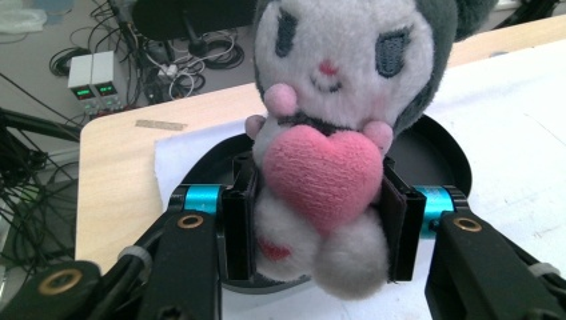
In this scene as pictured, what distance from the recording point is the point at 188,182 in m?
0.283

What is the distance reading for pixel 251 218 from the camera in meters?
0.081

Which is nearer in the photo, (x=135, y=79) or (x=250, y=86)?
(x=250, y=86)

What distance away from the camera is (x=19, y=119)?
2.992ft

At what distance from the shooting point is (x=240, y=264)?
0.082 metres

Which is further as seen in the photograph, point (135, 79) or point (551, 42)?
point (135, 79)

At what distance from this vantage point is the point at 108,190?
323 millimetres

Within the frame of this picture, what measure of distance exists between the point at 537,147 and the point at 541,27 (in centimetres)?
34.1

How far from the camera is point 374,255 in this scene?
0.080 meters

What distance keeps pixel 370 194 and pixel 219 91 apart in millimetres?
373

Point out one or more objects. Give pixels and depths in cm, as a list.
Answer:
- grey-and-white plush toy [334,126]: 8.7 cm

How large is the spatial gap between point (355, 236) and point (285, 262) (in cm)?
2.1

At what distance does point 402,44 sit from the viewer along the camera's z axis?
77 millimetres

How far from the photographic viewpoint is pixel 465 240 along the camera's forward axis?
6.6cm

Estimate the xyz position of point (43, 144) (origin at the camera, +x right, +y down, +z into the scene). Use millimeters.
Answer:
(-920, -60, 1102)

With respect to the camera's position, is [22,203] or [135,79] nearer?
[22,203]

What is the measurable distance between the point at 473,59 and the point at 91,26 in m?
2.076

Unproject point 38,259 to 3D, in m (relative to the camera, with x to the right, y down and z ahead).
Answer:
(-0.707, 0.286, 0.829)
